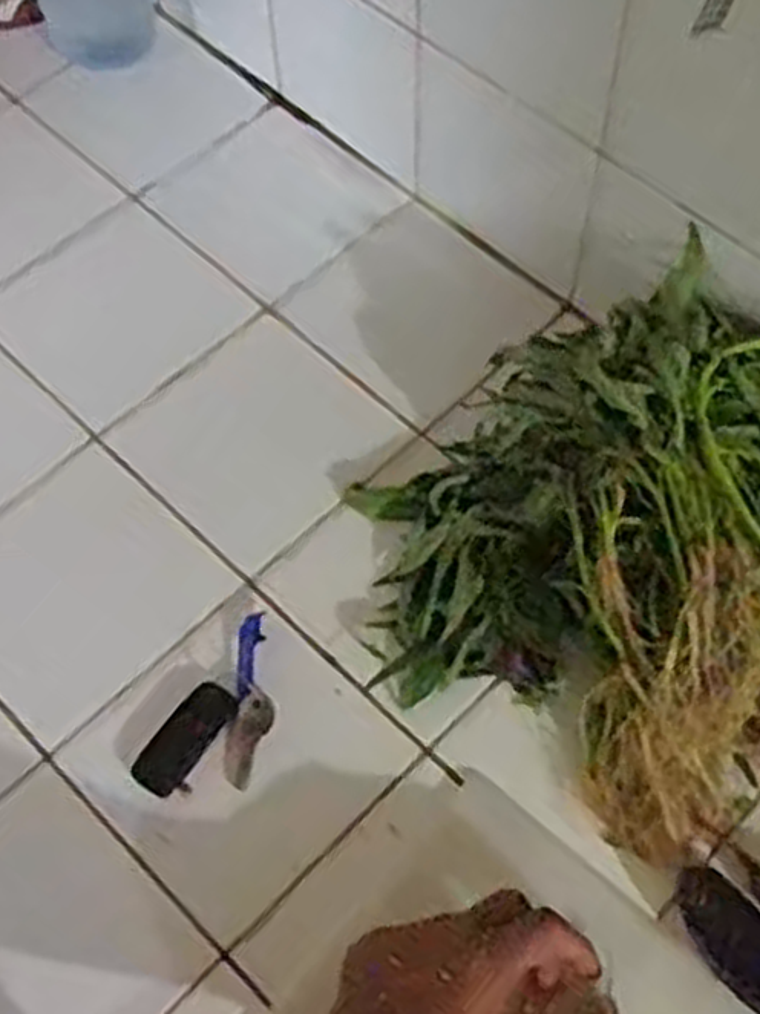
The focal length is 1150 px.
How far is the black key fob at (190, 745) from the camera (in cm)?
66.9
